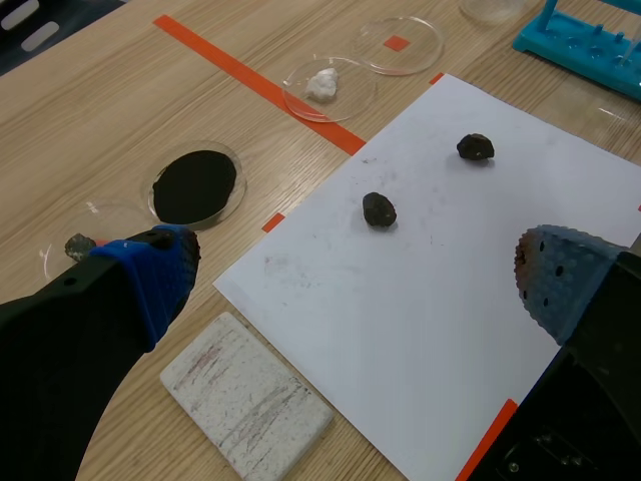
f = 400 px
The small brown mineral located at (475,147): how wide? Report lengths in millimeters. Close to 27 mm.
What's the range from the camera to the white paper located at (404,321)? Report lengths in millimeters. 268 mm or so.
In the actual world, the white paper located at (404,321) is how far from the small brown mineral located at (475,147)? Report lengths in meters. Roughly 0.15 m.
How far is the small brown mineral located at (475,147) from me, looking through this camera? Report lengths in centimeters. Its depth is about 32 cm.
